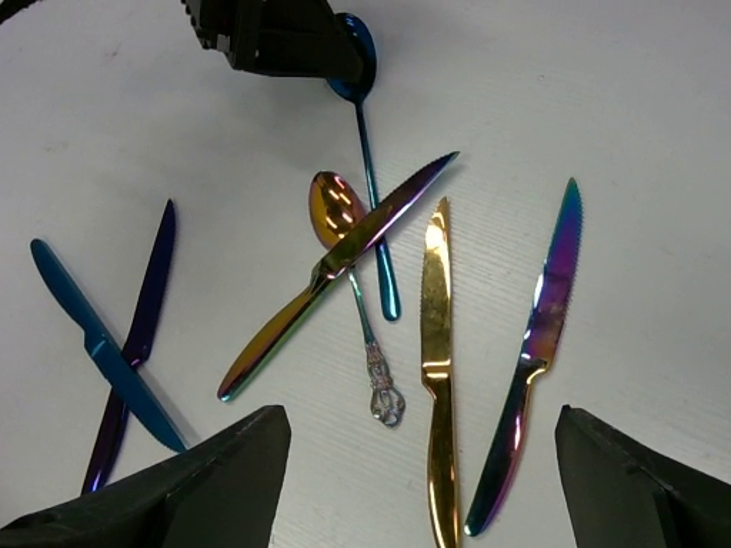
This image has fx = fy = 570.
how far is the rainbow knife @ <538, 357> away from the gripper tips Approximately 18.6 centimetres.
how much do we shift the wrist sideways to center the fingers on the purple knife @ <134, 343> 19.6 centimetres left.
Relative to the fingertips, is the blue spoon @ <371, 186> or the ornate-handled spoon @ <363, 336> nearer? The ornate-handled spoon.
Is it the gold knife @ <434, 386> or the gold-purple knife @ <324, 278> that's closer to the gripper fingers? The gold knife.
